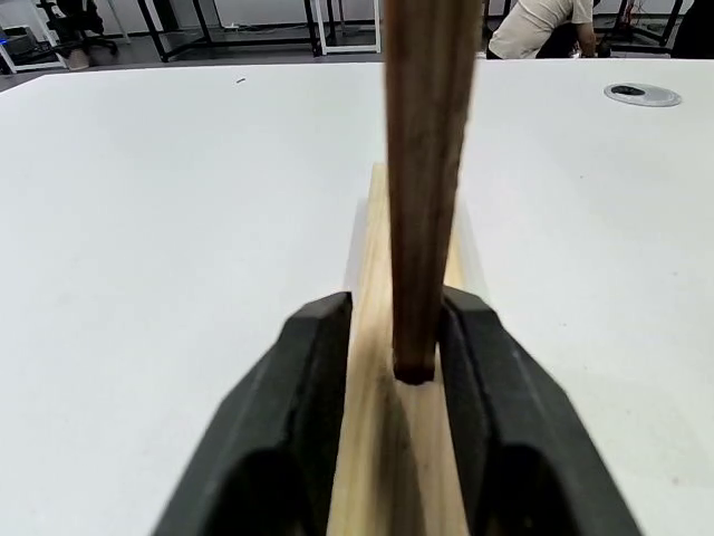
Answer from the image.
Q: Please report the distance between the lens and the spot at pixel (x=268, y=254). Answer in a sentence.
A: The spot at pixel (x=268, y=254) has a depth from the camera of 7.0 inches.
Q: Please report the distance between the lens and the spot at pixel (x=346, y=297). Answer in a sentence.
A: The spot at pixel (x=346, y=297) has a depth from the camera of 3.5 inches.
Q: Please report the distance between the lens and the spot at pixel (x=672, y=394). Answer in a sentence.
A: The spot at pixel (x=672, y=394) has a depth from the camera of 4.5 inches.
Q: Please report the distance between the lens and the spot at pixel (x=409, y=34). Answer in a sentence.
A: The spot at pixel (x=409, y=34) has a depth from the camera of 1.8 inches.
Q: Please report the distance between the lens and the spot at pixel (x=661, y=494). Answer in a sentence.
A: The spot at pixel (x=661, y=494) has a depth from the camera of 3.6 inches.
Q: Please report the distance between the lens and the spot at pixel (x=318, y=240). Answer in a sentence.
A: The spot at pixel (x=318, y=240) has a depth from the camera of 7.3 inches.
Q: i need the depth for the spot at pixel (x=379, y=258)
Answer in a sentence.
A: As far as I can tell, the spot at pixel (x=379, y=258) is 5.8 inches from the camera.
